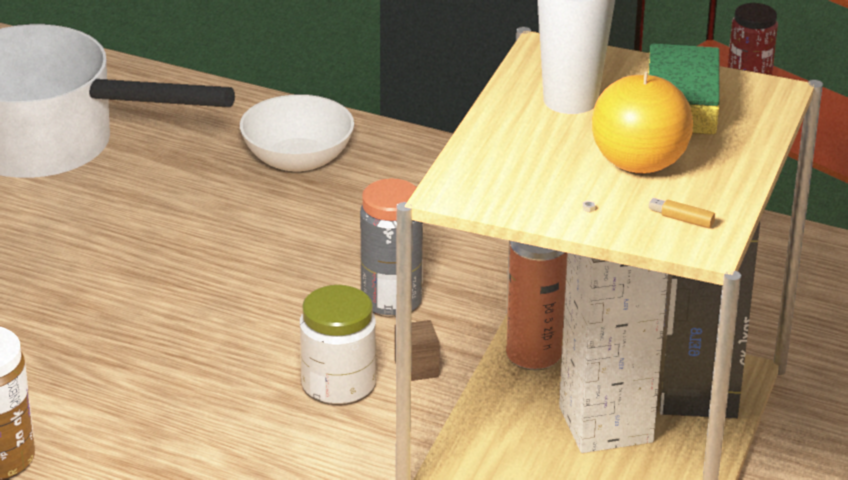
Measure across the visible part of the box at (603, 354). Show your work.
Real span ≈ 9.1 cm
Endpoints: (562, 351), (659, 360)
Span in pixels = √((659 - 562)² + (360 - 351)²) = 97 px
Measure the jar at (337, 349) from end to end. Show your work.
Real span ≈ 10.9 cm
Endpoints: (337, 285), (337, 403)
Span in pixels = 403 - 285 = 118 px
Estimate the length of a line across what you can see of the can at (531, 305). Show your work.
Real span ≈ 5.2 cm
Endpoints: (508, 304), (564, 307)
Span in pixels = √((564 - 508)² + (307 - 304)²) = 56 px
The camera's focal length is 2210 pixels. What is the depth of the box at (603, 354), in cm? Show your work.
Distance from the camera = focal length · real span / span in pixels = 2210 · 9.1 / 97 = 207.3 cm
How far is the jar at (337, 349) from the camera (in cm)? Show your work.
Distance from the camera = focal length · real span / span in pixels = 2210 · 10.9 / 118 = 204.1 cm
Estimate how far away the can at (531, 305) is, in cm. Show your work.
Distance from the camera = focal length · real span / span in pixels = 2210 · 5.2 / 56 = 205.2 cm
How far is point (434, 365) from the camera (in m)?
2.088
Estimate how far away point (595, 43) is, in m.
1.846
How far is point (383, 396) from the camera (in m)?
2.072
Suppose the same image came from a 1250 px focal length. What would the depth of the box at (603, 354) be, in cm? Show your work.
Distance from the camera = focal length · real span / span in pixels = 1250 · 9.1 / 97 = 117.3 cm
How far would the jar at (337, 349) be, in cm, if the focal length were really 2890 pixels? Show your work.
Distance from the camera = focal length · real span / span in pixels = 2890 · 10.9 / 118 = 267.0 cm
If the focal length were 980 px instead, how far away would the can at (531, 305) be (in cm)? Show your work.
Distance from the camera = focal length · real span / span in pixels = 980 · 5.2 / 56 = 91.0 cm
